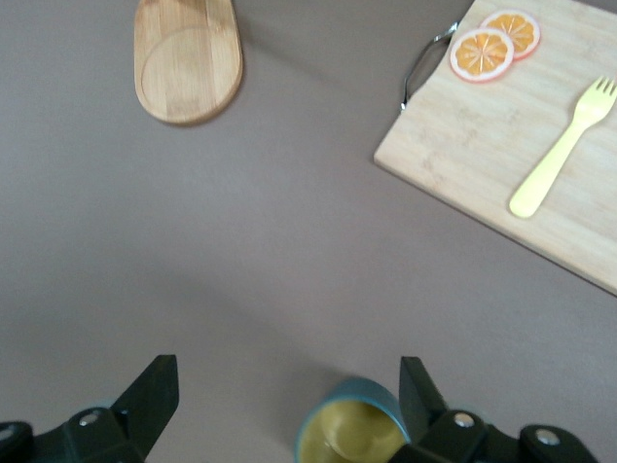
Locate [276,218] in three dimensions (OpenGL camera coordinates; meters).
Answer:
(-0.034, 0.014, -0.403)

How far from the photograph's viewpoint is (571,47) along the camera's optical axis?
36.3cm

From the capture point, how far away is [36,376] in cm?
42.0

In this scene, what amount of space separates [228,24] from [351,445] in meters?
0.47

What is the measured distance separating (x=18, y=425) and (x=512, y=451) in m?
0.13

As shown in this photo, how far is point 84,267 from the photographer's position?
17.22 inches

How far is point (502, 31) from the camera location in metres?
0.38

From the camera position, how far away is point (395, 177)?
38.7 centimetres

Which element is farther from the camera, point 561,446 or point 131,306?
point 131,306

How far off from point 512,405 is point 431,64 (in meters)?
0.34

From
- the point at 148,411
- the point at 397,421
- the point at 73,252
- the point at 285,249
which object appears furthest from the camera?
the point at 73,252

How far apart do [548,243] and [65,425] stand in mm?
365

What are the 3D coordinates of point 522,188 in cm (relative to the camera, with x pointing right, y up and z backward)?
(19.5, 3.9, -34.0)

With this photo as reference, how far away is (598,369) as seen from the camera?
317 mm

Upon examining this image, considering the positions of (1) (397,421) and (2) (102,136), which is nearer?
(1) (397,421)

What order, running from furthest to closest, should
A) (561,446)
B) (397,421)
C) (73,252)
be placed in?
(73,252) → (397,421) → (561,446)

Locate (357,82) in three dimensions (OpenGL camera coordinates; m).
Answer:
(0.055, 0.165, -0.418)

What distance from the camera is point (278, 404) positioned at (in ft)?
1.19

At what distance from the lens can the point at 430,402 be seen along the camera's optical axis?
0.378 feet

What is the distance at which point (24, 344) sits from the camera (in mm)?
431

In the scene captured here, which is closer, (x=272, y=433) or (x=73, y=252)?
(x=272, y=433)

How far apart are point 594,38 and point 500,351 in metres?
0.31

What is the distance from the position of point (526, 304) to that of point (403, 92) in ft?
0.81
